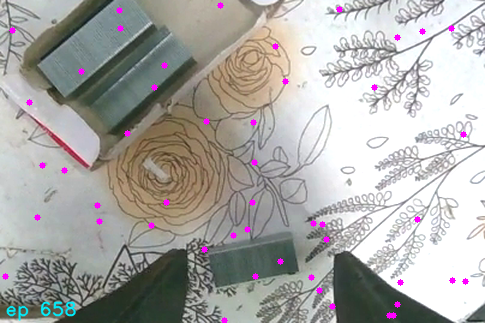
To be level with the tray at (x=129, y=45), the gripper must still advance 4.4 cm.
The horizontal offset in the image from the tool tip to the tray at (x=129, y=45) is 3.8 cm to the left.
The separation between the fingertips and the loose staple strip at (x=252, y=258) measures 0.4 cm.
